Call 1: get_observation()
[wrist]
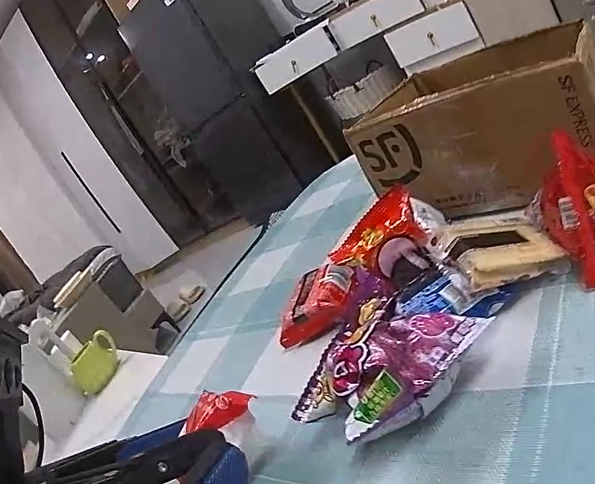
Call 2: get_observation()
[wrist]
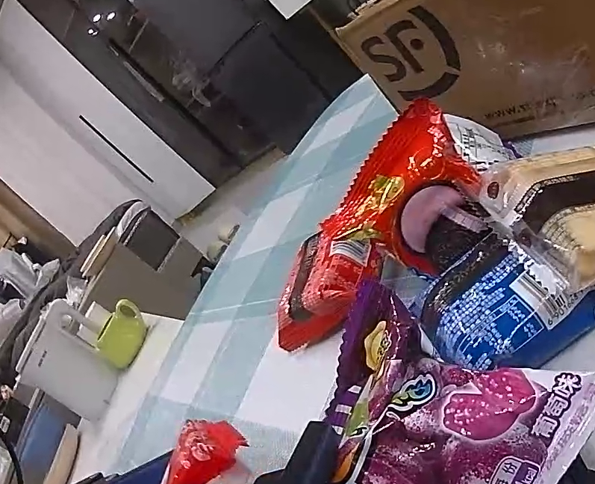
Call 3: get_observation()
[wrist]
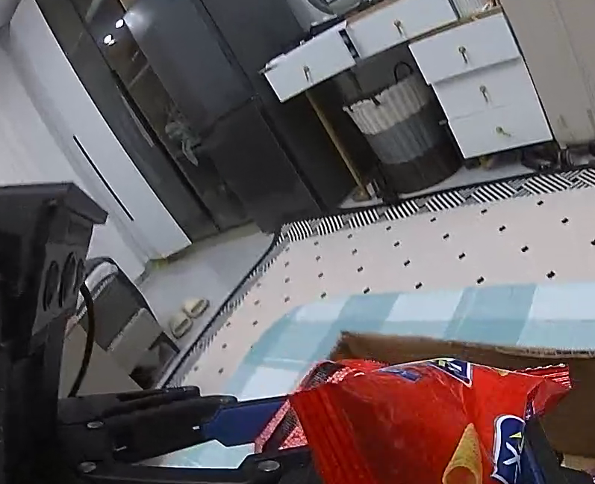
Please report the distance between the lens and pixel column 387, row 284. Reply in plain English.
The camera depth at pixel column 387, row 284 is 141 cm.
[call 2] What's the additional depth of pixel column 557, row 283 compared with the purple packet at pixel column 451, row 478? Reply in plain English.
Relative to the camera, pixel column 557, row 283 is deeper than the purple packet at pixel column 451, row 478 by 3 cm.
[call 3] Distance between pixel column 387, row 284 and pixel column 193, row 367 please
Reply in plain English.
The estimated distance from pixel column 193, row 367 to pixel column 387, row 284 is 90 cm.
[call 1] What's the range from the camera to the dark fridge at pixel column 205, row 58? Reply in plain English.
In camera coordinates, the dark fridge at pixel column 205, row 58 has a depth of 218 cm.
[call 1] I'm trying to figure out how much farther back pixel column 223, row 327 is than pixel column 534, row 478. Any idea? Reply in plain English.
From the viewpoint, pixel column 223, row 327 is farther than pixel column 534, row 478 by approximately 34 cm.
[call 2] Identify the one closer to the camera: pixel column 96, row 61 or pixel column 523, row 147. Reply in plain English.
Between pixel column 523, row 147 and pixel column 96, row 61, the nearer to the camera turns out to be pixel column 523, row 147.
